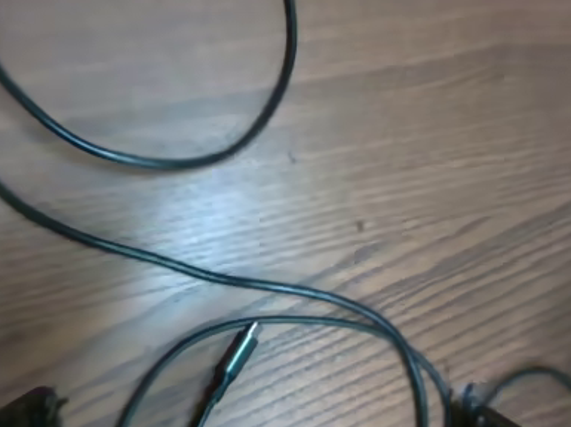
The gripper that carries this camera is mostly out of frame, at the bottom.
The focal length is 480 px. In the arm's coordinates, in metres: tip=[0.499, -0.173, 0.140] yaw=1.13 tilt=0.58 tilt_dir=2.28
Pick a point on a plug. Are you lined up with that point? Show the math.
Plug: pixel (238, 350)
Going straight down, the gripper lands at: (180, 334)
Offset right in the picture ≈ 0.028 m
Offset up in the picture ≈ -0.008 m
Picture right, in the arm's axes = (cos(yaw), sin(yaw)) = (cos(1.13), sin(1.13)) = (0.427, 0.904)
Picture up, in the arm's axes = (-sin(yaw), cos(yaw)) = (-0.904, 0.427)
Move = offset right * picture right + offset up * picture up = 0.028 * (0.427, 0.904) + (-0.008) * (-0.904, 0.427) = (0.019, 0.022) m
New position = tip + move = (0.499, -0.173) + (0.019, 0.022) = (0.518, -0.151) m
Length of the move = sqrt(0.019^2 + 0.022^2) = 0.029 m
Lined up (within 0.02 m)? 0.029 >= 0.02, so no
